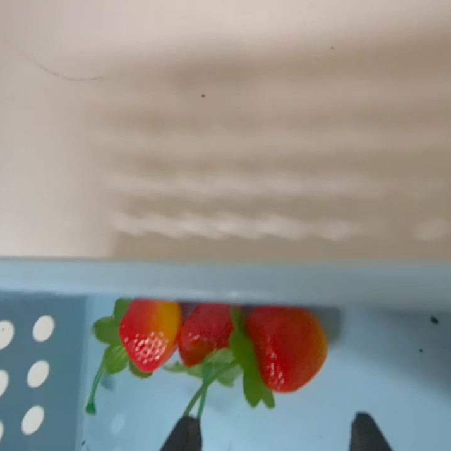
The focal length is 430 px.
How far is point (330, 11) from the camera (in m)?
0.158
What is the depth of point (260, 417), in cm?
14.4
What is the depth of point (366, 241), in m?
0.142
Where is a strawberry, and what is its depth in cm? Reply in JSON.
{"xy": [287, 337], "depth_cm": 12.9}
